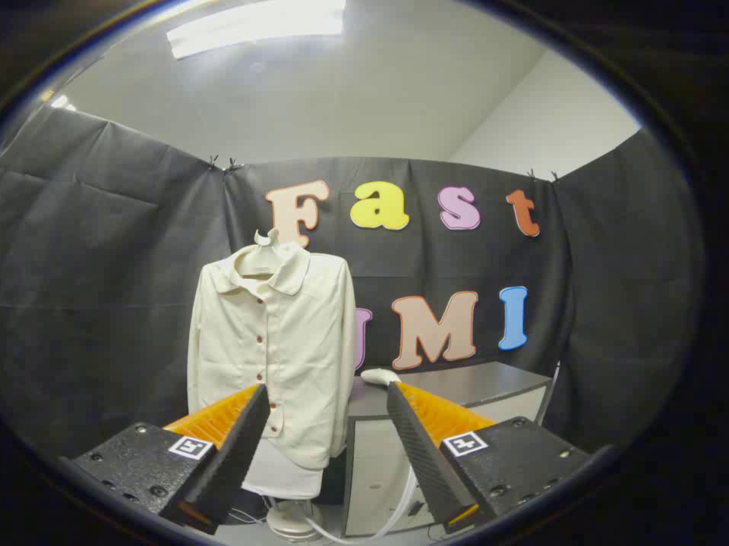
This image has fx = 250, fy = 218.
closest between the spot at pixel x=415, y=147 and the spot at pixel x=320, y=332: The spot at pixel x=320, y=332
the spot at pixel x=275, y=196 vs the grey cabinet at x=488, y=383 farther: The spot at pixel x=275, y=196
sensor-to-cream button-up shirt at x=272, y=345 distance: 19.5 inches
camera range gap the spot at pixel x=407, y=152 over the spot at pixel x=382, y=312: 43.1 inches
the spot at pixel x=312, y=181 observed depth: 38.3 inches
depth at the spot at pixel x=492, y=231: 38.0 inches
